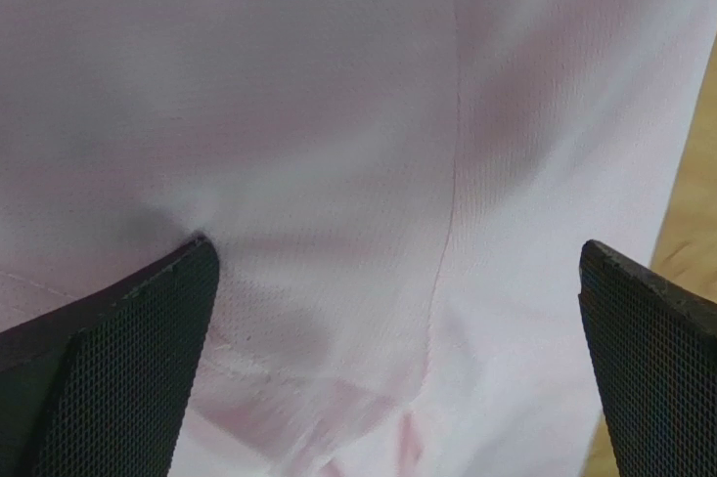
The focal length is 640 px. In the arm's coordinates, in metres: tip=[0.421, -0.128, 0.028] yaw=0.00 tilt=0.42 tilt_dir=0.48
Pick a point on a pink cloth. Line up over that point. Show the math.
Pink cloth: at (323, 75)
Going straight down, the gripper lands at: (372, 207)
Error right in the picture ≈ -0.010 m
Error up in the picture ≈ 0.041 m
Picture right, in the arm's axes = (cos(yaw), sin(yaw)) = (cos(0.00), sin(0.00)) = (1.000, 0.000)
Picture up, in the arm's axes = (-sin(yaw), cos(yaw)) = (0.000, 1.000)
Move = error right * picture right + error up * picture up = -0.010 * (1.000, 0.000) + 0.041 * (0.000, 1.000) = (-0.010, 0.041) m
Target = tip + move = (0.421, -0.128) + (-0.010, 0.041) = (0.411, -0.087) m
Length of the move = sqrt((-0.010)^2 + 0.041^2) = 0.042 m
Already lined up (within 0.02 m)? 0.042 >= 0.02, so no
